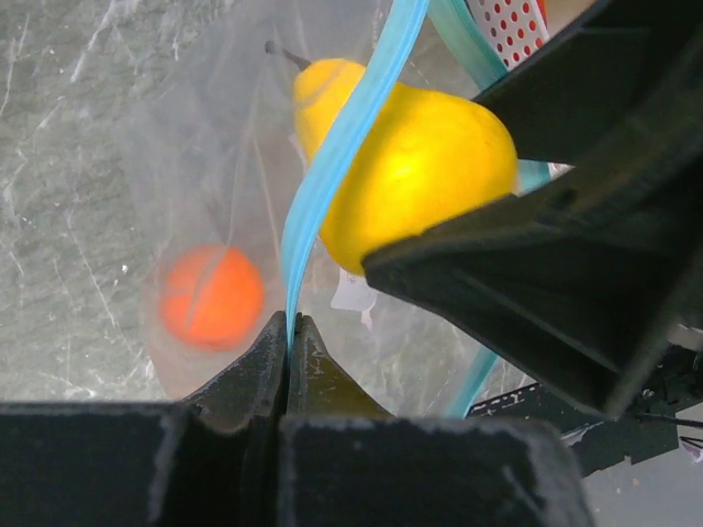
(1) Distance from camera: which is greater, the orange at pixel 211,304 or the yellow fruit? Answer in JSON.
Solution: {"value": "orange"}
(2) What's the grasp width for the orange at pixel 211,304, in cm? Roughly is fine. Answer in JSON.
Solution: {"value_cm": 8}
